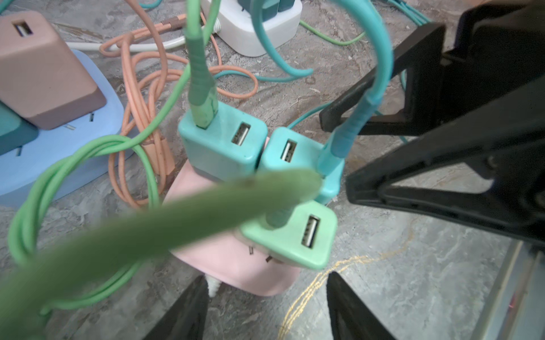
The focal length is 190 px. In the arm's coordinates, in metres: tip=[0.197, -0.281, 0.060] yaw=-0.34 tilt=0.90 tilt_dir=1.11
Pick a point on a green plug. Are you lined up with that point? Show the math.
Green plug: at (294, 235)
Going straight down, the gripper lands at: (260, 281)
Error right in the image ≈ 0.008 m
Error up in the image ≈ 0.019 m
Image right, in the arm's axes = (cos(yaw), sin(yaw)) = (cos(-0.34), sin(-0.34)) = (0.943, -0.333)
Image up, in the arm's axes = (-sin(yaw), cos(yaw)) = (0.333, 0.943)
Move = error right * image right + error up * image up = 0.008 * (0.943, -0.333) + 0.019 * (0.333, 0.943) = (0.014, 0.015) m
Target = tip + move = (0.197, -0.281) + (0.014, 0.015) = (0.211, -0.266) m
Length of the move = sqrt(0.014^2 + 0.015^2) = 0.021 m
Lined up (within 0.02 m)? 0.021 >= 0.02, so no
